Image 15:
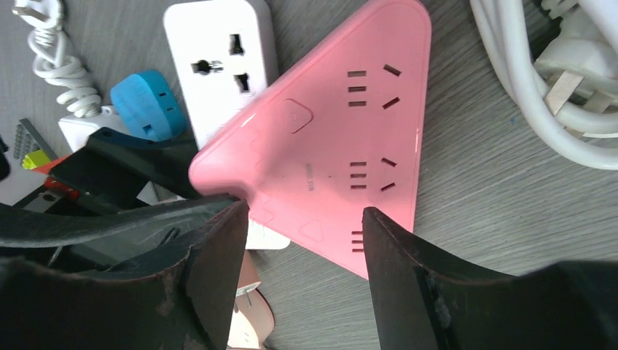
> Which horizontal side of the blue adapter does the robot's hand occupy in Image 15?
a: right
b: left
a
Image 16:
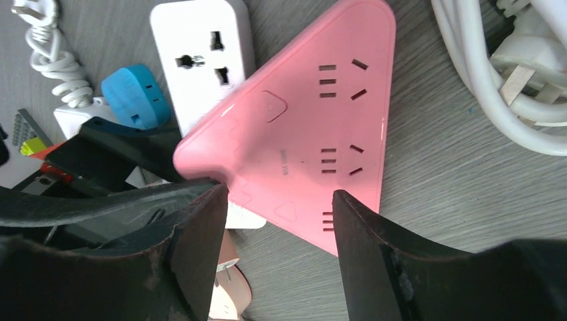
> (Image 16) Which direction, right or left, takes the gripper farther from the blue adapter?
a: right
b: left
a
